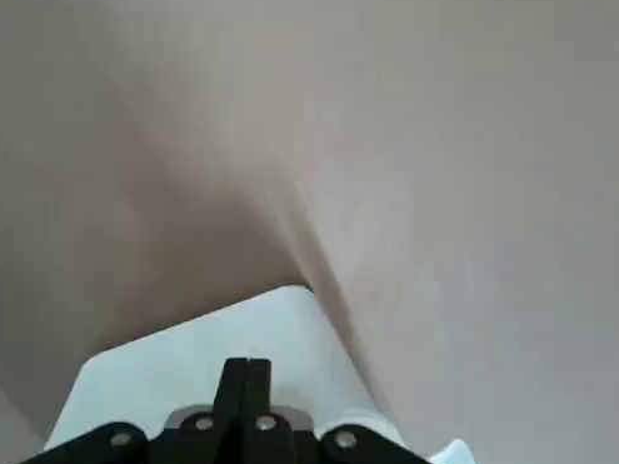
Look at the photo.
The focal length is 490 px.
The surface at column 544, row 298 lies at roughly 0.292 m from the camera.
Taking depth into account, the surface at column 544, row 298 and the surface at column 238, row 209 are 0.188 m apart.
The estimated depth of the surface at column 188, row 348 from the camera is 0.225 m.
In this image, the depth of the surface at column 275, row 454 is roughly 0.095 m.
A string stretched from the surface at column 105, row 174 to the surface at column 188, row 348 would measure 0.089 m.
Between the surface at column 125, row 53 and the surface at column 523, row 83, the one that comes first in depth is the surface at column 125, row 53.
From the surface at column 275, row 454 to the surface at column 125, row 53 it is 0.173 m.
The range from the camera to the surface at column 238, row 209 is 0.235 m.
